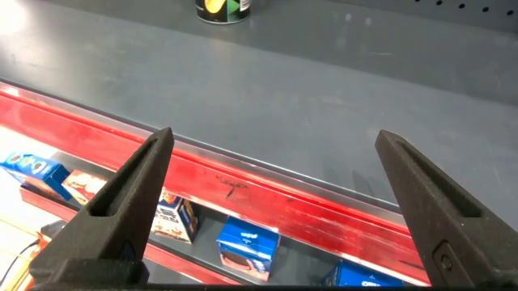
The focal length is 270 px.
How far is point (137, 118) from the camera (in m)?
0.20
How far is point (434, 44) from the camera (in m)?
0.28
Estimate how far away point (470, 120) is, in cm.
20.7
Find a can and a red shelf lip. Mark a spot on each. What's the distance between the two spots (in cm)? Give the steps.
Can: pixel (211, 12), depth ≈ 28.9 cm
Red shelf lip: pixel (346, 226), depth ≈ 16.7 cm
Difference in the image plane ≈ 22.4 cm
Depth difference = 28.9 − 16.7 = 12.2 cm
Total distance = √(difference in the image plane² + depth difference²) = √(22.4² + 12.2²) = 25.5 cm
